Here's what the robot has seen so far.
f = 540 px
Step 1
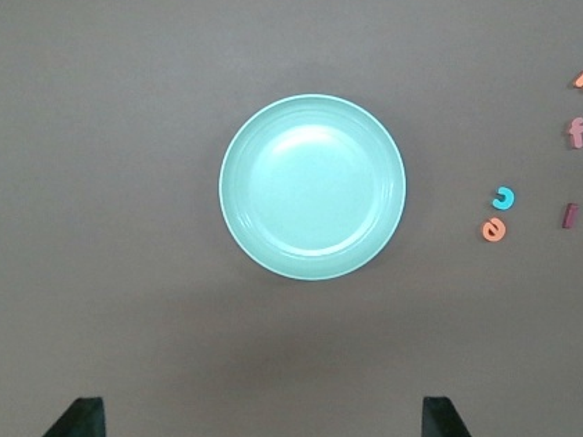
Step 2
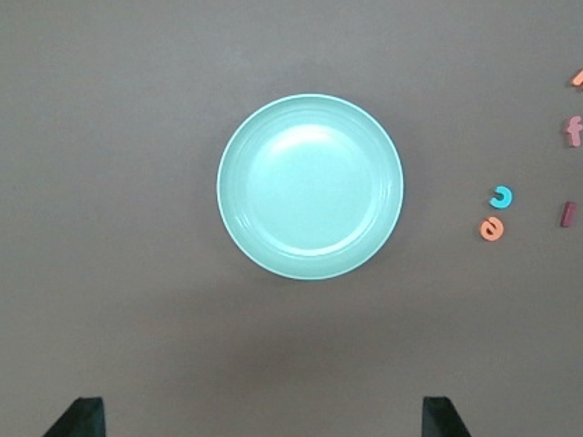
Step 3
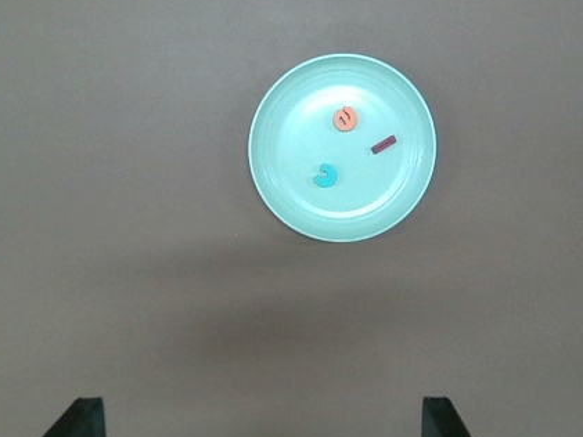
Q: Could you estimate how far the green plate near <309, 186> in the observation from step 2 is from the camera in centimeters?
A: ~58.8 cm
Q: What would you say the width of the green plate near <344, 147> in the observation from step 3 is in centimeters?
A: ~19.9 cm
